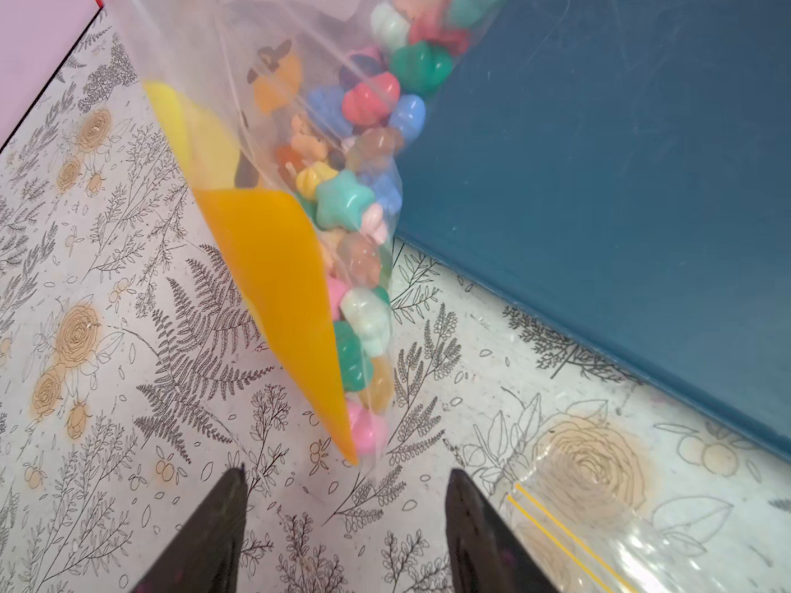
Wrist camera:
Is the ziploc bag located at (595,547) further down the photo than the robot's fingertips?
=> Yes.
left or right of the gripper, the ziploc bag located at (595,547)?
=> Easy: right.
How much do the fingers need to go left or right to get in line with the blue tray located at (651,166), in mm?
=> 128 millimeters right, roughly.
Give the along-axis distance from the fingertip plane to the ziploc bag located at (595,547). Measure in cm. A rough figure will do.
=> The ziploc bag located at (595,547): 2 centimeters.
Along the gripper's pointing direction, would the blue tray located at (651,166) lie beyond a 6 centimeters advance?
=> yes
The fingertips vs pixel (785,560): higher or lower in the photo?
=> In the photo, the fingertips appear higher than pixel (785,560).
